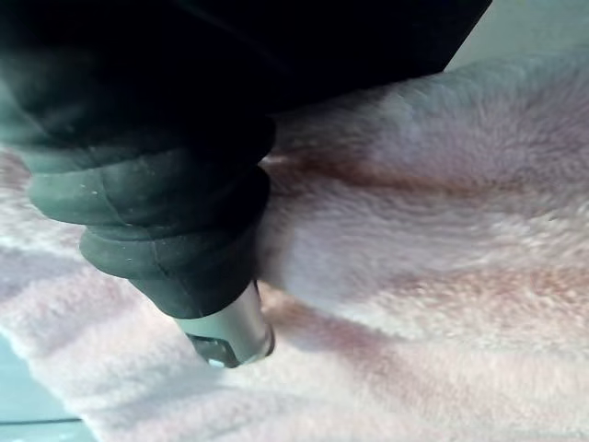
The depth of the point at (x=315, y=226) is seven centimetres.
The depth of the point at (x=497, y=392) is nine centimetres.
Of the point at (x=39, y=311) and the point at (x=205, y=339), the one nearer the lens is the point at (x=205, y=339).
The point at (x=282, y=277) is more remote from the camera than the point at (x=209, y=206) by three centimetres.
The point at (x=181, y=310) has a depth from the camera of seven centimetres.
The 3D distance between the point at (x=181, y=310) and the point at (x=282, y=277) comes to three centimetres.
